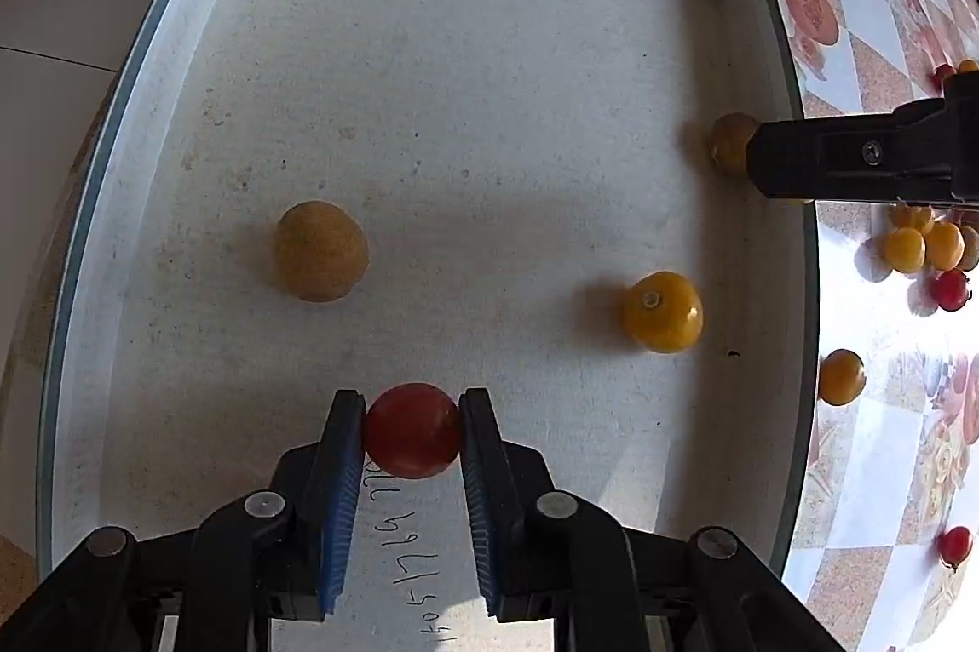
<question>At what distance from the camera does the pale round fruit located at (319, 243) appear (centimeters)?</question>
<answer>The depth is 12.5 cm.</answer>
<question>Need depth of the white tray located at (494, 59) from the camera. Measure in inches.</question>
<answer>Around 6.4 in.</answer>
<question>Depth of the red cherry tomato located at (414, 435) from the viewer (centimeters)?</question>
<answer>I'd say 11.0 cm.</answer>
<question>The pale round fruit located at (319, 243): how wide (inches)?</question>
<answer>Approximately 0.9 in.</answer>
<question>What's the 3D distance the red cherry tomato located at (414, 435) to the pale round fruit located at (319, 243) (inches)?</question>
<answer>Close to 2.0 in.</answer>
